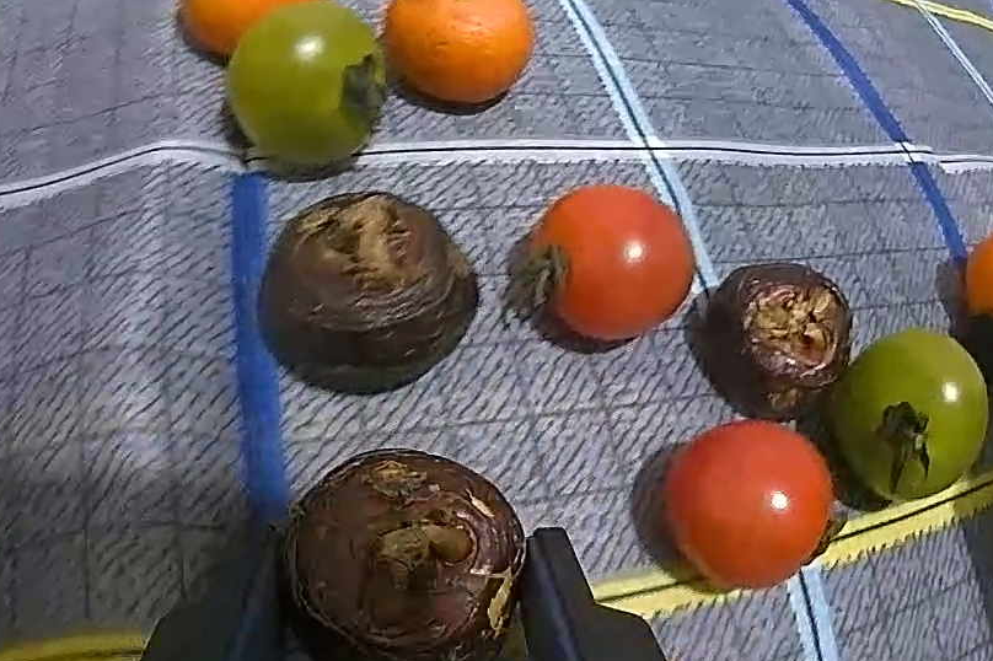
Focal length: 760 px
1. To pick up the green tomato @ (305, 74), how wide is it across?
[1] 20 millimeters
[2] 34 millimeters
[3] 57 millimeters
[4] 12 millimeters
2
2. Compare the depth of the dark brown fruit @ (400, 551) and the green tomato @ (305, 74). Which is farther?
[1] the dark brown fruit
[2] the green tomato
2
